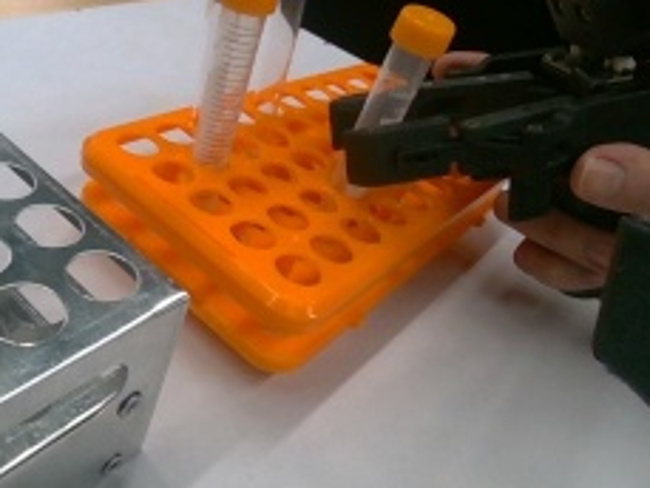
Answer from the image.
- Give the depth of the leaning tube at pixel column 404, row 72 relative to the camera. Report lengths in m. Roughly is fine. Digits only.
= 0.24
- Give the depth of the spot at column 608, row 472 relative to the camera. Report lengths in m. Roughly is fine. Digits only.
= 0.27
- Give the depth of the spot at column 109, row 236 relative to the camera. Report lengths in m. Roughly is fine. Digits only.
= 0.17
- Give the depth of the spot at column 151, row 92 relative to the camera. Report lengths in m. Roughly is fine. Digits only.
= 0.40
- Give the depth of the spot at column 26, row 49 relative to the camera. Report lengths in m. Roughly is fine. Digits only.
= 0.38
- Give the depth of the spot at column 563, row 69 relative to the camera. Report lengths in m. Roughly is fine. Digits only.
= 0.28
